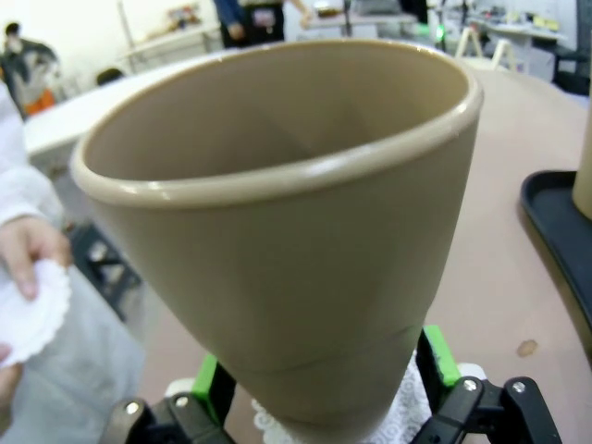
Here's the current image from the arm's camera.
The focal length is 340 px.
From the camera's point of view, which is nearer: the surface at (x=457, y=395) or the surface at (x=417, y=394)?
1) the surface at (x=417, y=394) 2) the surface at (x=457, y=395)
2
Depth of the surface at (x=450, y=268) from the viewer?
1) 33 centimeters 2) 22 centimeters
2
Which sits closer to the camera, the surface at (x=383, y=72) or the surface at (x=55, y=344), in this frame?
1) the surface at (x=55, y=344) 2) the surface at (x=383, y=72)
2
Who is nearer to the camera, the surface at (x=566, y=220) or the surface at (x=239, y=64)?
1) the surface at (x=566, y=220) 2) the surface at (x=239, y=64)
2
